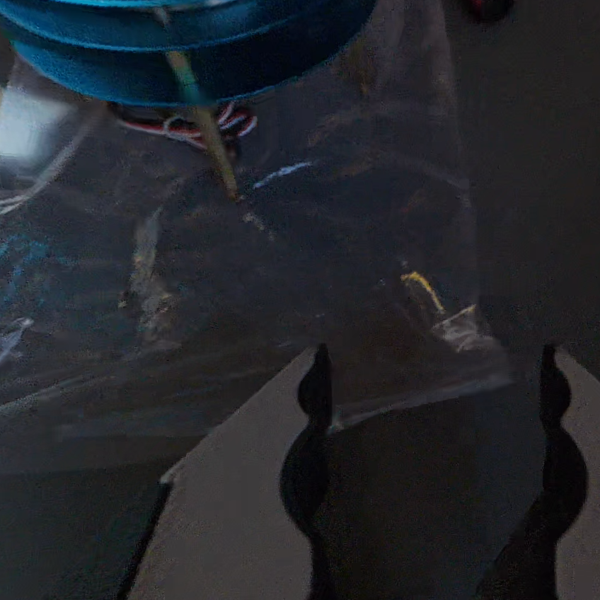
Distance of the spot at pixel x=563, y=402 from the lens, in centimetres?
11 centimetres

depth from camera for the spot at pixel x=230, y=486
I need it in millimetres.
91 millimetres

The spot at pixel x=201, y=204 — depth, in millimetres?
230 millimetres

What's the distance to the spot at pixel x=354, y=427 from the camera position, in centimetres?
17 centimetres

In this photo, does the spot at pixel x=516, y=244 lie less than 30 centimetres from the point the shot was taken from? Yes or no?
Yes

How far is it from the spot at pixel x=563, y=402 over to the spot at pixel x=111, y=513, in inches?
5 inches

